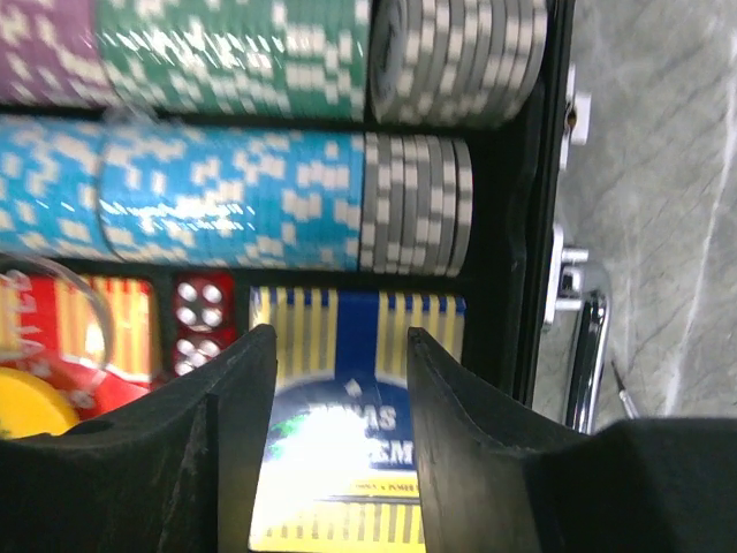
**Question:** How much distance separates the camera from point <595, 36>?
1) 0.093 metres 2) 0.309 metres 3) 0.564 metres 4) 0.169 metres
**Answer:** 4) 0.169 metres

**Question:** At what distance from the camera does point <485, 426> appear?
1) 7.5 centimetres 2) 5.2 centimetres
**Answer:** 1) 7.5 centimetres

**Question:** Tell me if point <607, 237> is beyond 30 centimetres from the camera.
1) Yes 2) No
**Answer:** 2) No

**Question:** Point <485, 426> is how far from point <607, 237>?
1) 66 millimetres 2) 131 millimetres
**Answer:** 2) 131 millimetres

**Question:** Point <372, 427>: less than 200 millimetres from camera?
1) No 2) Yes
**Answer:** 2) Yes

